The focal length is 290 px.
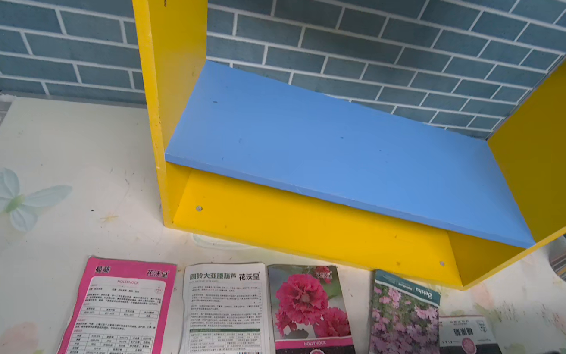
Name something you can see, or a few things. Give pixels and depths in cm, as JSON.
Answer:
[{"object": "white bag", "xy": [220, 335], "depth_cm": 34.4}]

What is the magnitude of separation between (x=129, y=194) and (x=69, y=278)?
140 mm

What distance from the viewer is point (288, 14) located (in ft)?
1.816

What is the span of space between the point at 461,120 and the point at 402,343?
632mm

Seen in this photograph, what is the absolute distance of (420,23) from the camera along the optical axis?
0.608 meters

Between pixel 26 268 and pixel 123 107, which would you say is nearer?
pixel 26 268

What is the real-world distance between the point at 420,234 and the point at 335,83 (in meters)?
0.348

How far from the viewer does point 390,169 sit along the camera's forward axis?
40.5 centimetres

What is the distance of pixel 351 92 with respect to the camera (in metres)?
0.689

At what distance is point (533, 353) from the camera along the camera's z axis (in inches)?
17.12

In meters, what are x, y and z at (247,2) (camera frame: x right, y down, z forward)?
(-0.061, -0.267, 0.528)

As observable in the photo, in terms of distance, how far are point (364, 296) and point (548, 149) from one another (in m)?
0.318

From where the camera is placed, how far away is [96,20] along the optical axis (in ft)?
1.682

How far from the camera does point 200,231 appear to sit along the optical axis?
43.1 centimetres

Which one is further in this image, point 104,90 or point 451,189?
point 104,90

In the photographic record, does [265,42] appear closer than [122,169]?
No

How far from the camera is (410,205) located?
0.371m

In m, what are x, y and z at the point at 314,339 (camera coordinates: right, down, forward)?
(0.043, 0.207, 0.370)
